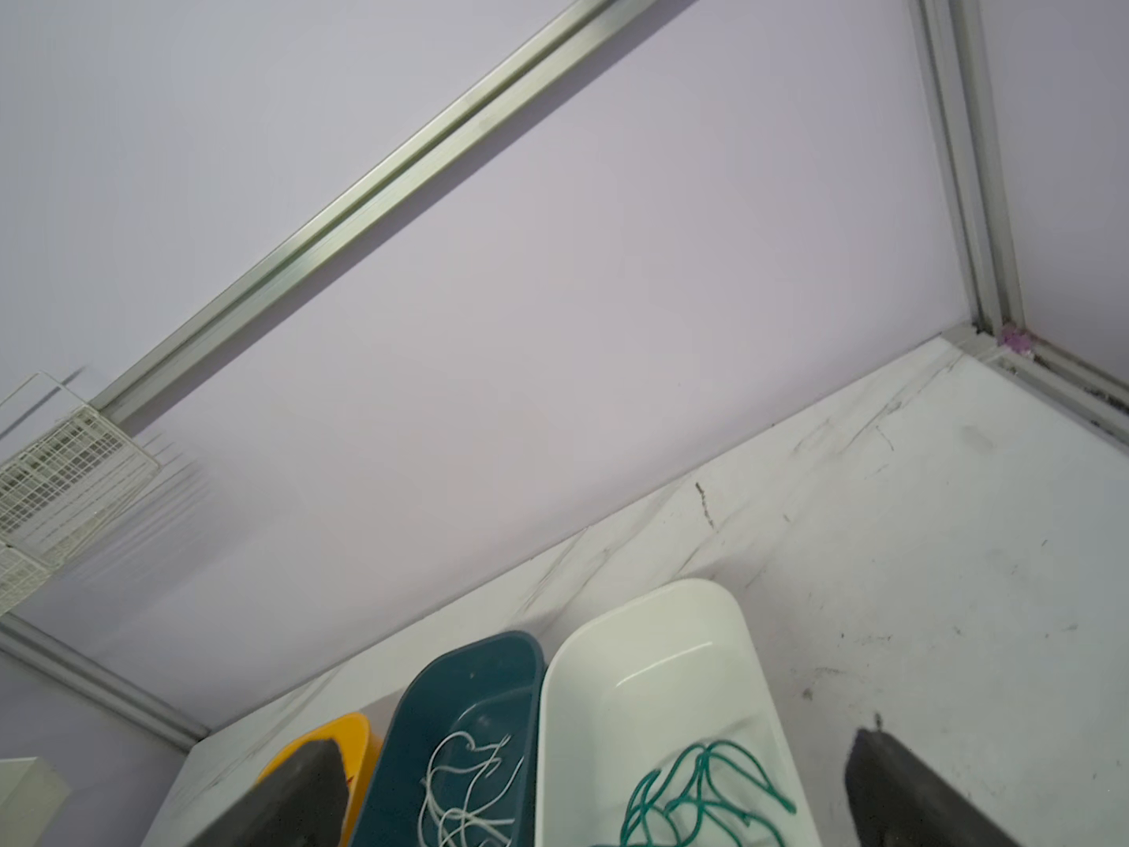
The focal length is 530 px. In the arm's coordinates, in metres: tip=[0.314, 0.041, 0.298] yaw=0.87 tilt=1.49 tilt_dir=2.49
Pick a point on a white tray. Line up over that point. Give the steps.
White tray: at (660, 640)
Where the gripper would land: below the image
Error right in the image ≈ -0.081 m
Error up in the image ≈ 0.236 m
Image right, in the arm's axes = (cos(yaw), sin(yaw)) = (cos(0.87), sin(0.87)) = (0.645, 0.764)
Image up, in the arm's axes = (-sin(yaw), cos(yaw)) = (-0.764, 0.645)
Move = error right × image right + error up × image up = -0.081 × (0.645, 0.764) + 0.236 × (-0.764, 0.645) = (-0.233, 0.090) m
Goal = tip + move = (0.314, 0.041) + (-0.233, 0.090) = (0.081, 0.131) m
Distance to move = √((-0.233)² + 0.090²) = 0.250 m
Lined up before the move (within 0.02 m)? 0.250 ≥ 0.02, so no
